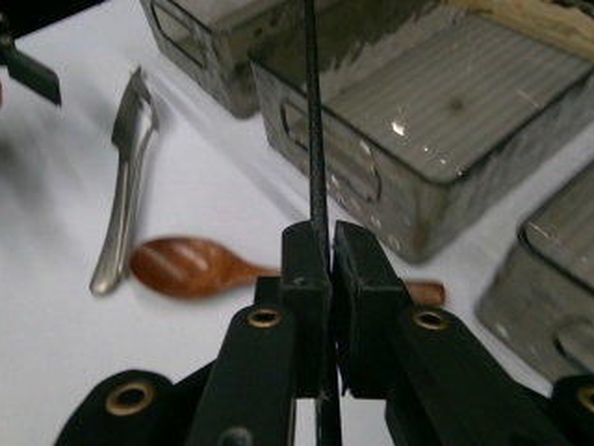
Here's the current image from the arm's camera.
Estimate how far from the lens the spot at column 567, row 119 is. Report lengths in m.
0.232 m
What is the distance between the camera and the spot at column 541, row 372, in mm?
197 mm
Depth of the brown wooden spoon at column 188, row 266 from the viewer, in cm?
23.6 cm
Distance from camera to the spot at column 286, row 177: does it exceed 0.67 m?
No
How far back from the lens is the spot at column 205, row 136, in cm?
31.8 cm
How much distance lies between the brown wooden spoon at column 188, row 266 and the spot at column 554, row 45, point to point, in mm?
338 mm
